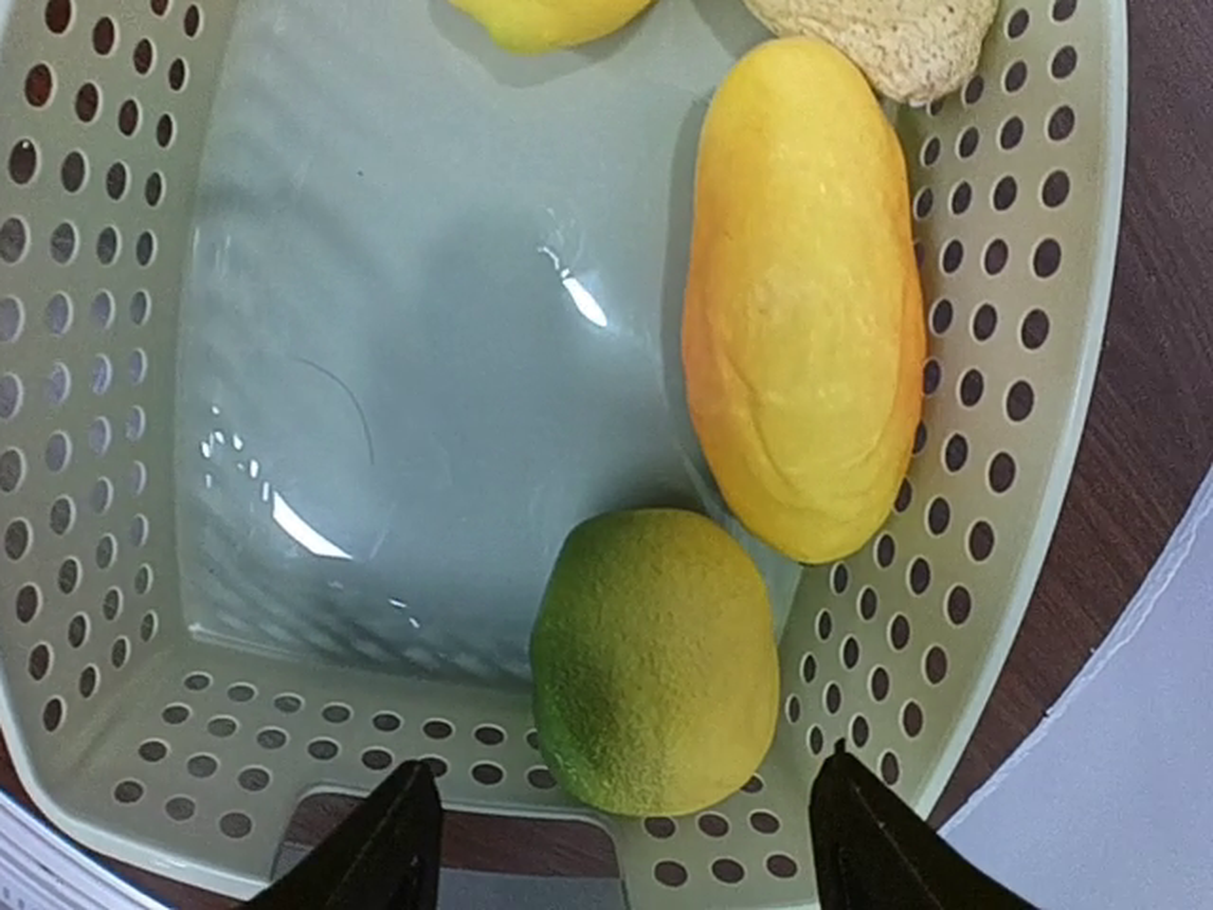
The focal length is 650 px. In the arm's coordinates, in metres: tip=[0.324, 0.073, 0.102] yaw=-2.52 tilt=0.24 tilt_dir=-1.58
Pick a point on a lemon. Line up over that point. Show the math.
Lemon: at (654, 664)
Going straight down, the gripper lands at: (603, 691)
Gap right in the picture ≈ 0.011 m
Gap up in the picture ≈ 0.005 m
Picture right, in the arm's axes = (cos(yaw), sin(yaw)) = (cos(-2.52), sin(-2.52)) = (-0.813, -0.582)
Picture up, in the arm's axes = (-sin(yaw), cos(yaw)) = (0.582, -0.813)
Move = gap right × picture right + gap up × picture up = 0.011 × (-0.813, -0.582) + 0.005 × (0.582, -0.813) = (-0.006, -0.010) m
Target = tip + move = (0.324, 0.073) + (-0.006, -0.010) = (0.318, 0.063) m
Length of the move = √((-0.006)² + (-0.010)²) = 0.012 m
Lined up before the move (within 0.02 m)? 0.012 < 0.02, so yes
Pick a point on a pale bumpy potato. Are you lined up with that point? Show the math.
Pale bumpy potato: at (916, 48)
Going straight down, the gripper lands at: (603, 691)
Gap right in the picture ≈ 0.068 m
Gap up in the picture ≈ 0.130 m
Picture right, in the arm's axes = (cos(yaw), sin(yaw)) = (cos(-2.52), sin(-2.52)) = (-0.813, -0.582)
Picture up, in the arm's axes = (-sin(yaw), cos(yaw)) = (0.582, -0.813)
Move = gap right × picture right + gap up × picture up = 0.068 × (-0.813, -0.582) + 0.130 × (0.582, -0.813) = (0.020, -0.145) m
Target = tip + move = (0.324, 0.073) + (0.020, -0.145) = (0.344, -0.072) m
Length of the move = √(0.020² + (-0.145)²) = 0.146 m
Lined up (within 0.02 m)? 0.146 ≥ 0.02, so no
